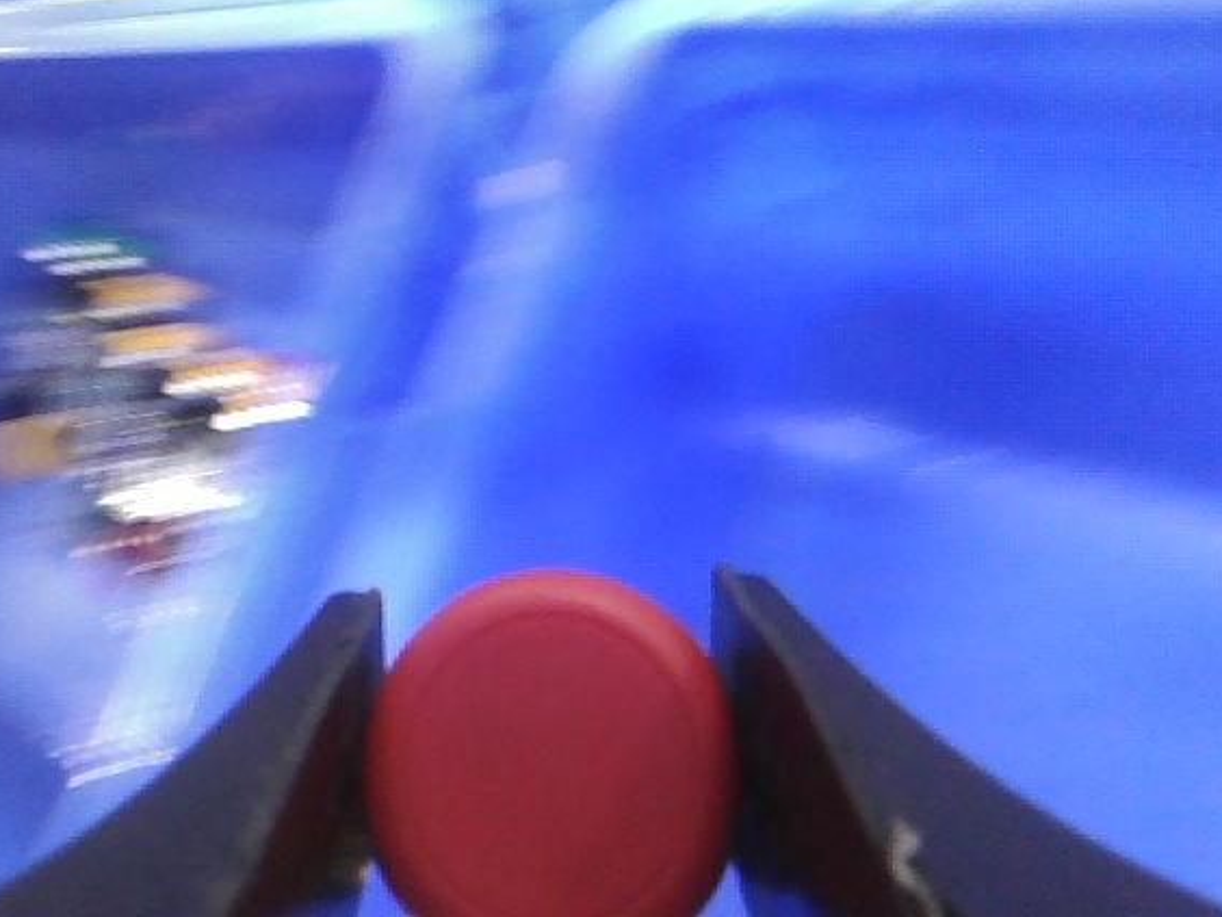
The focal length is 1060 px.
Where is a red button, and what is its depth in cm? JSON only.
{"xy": [551, 759], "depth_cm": 9.9}
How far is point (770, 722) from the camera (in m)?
0.09
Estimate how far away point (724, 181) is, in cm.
28.0
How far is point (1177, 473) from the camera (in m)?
0.28
